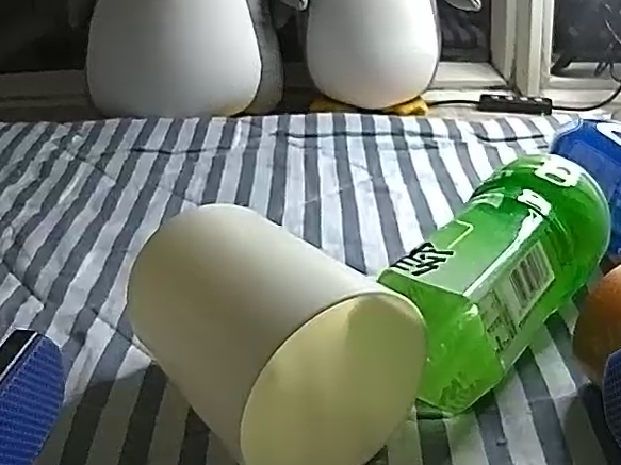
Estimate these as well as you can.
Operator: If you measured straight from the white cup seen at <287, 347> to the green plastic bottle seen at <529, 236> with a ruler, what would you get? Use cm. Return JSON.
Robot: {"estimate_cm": 11.4}
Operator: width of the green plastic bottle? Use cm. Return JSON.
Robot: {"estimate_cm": 5.4}
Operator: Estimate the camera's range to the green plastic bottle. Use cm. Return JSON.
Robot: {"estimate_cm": 24.1}
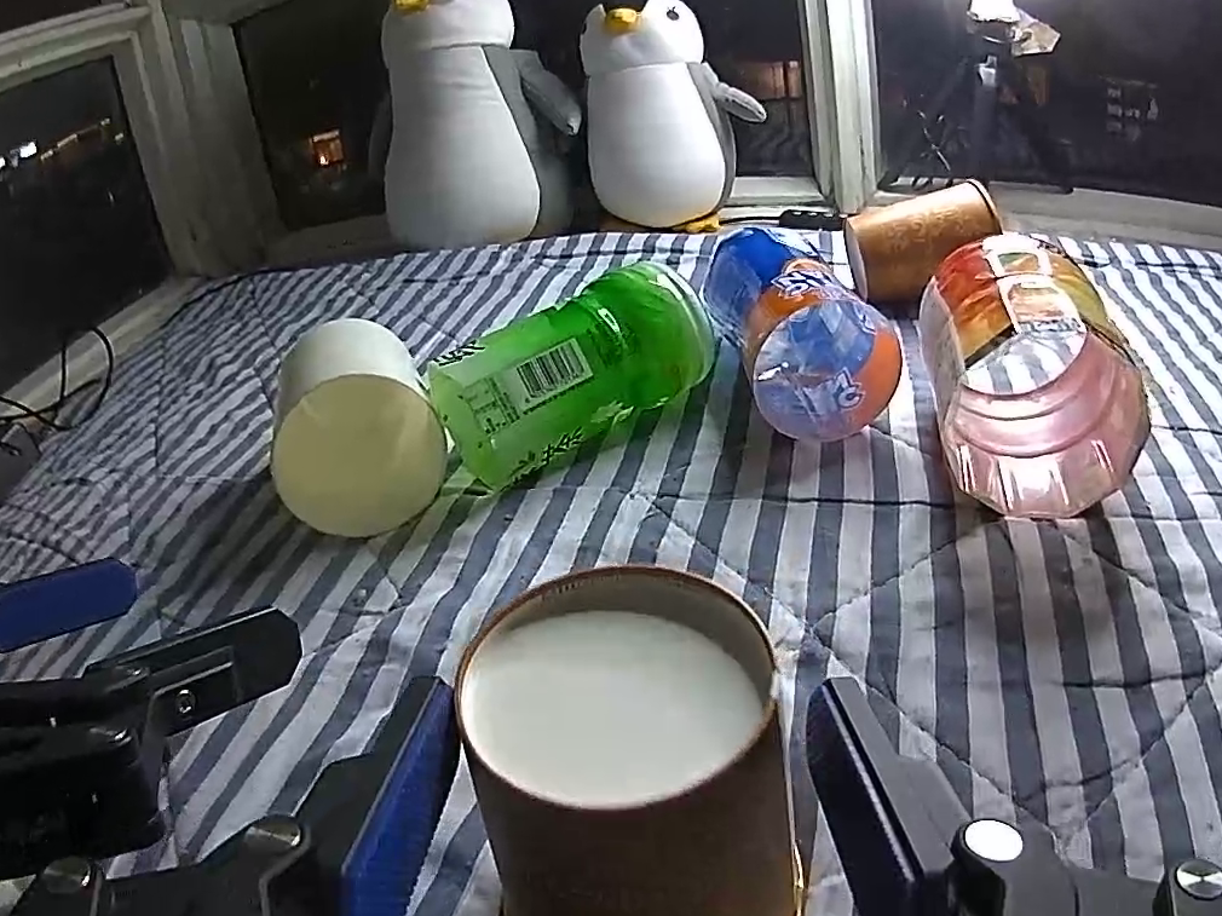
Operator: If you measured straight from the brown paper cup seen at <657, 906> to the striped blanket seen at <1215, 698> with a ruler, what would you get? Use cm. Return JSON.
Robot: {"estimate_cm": 18.6}
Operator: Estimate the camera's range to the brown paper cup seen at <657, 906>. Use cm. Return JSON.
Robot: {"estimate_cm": 11.1}
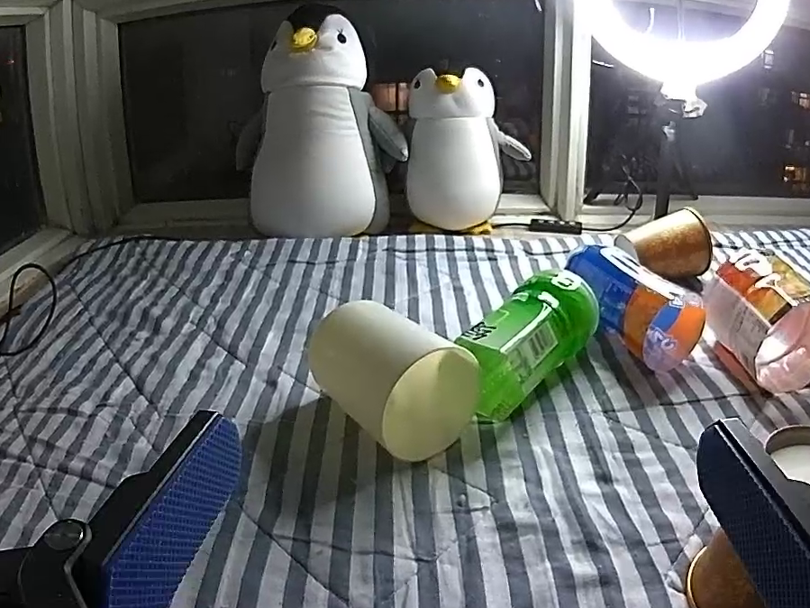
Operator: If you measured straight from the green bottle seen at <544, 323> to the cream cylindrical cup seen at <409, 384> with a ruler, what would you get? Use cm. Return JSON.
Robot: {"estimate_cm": 11.1}
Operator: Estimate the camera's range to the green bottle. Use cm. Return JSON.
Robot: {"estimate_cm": 36.2}
